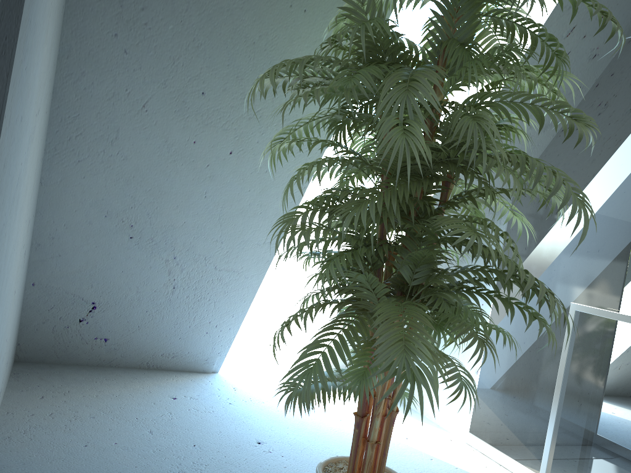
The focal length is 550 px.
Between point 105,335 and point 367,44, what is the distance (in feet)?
7.09

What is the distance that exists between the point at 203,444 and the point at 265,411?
1.91ft

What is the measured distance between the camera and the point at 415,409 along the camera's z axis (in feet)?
10.9

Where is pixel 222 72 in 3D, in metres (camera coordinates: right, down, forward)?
(-0.36, -0.63, 2.12)

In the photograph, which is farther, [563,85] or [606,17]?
[563,85]

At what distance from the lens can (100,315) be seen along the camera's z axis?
9.27ft

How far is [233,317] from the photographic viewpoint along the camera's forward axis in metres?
3.07

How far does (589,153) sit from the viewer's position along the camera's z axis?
8.23 feet

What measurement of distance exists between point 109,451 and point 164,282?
91cm

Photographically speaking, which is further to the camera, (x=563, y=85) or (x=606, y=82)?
(x=606, y=82)

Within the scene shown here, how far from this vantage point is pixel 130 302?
281 centimetres

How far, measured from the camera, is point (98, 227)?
8.08ft

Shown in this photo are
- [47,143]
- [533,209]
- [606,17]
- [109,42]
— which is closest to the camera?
[606,17]

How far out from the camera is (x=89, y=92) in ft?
6.73

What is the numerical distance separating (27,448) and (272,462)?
0.92m

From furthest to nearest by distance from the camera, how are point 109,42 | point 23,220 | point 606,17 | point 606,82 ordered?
point 606,82, point 109,42, point 23,220, point 606,17

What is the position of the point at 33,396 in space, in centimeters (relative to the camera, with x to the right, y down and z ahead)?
(-128, 72, 248)

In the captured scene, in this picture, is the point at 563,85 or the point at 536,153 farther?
the point at 536,153

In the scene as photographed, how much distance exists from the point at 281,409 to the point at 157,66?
5.99 ft

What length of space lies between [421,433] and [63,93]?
2367mm

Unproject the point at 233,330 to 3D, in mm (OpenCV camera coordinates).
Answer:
(-469, 540, 3139)

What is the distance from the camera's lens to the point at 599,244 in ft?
7.83

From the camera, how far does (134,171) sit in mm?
2316
